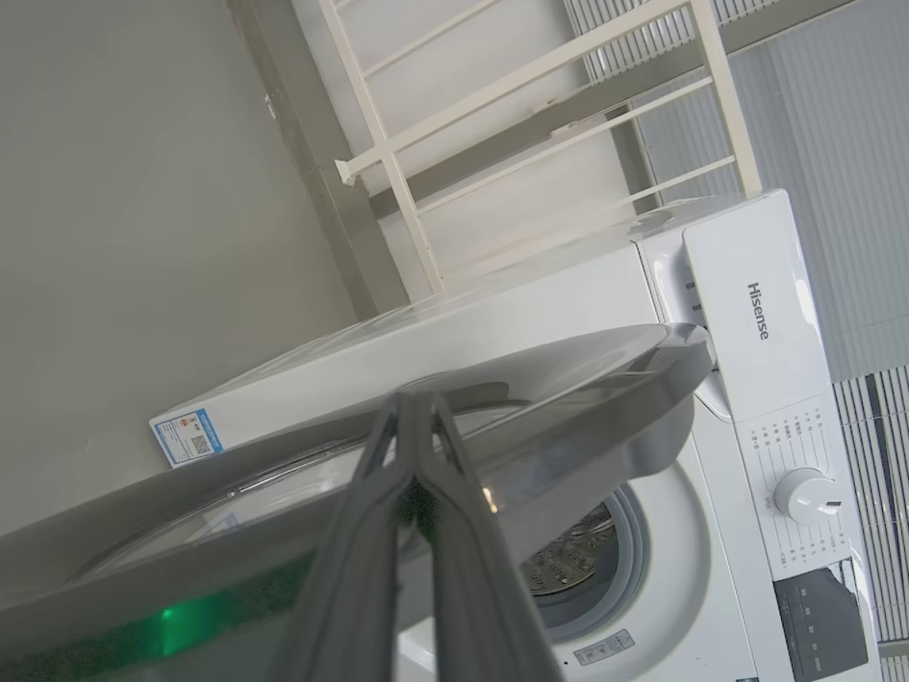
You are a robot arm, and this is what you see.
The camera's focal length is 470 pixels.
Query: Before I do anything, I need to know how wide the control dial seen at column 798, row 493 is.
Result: Approx. 62mm.
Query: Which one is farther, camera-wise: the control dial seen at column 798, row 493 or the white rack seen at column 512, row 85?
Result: The white rack.
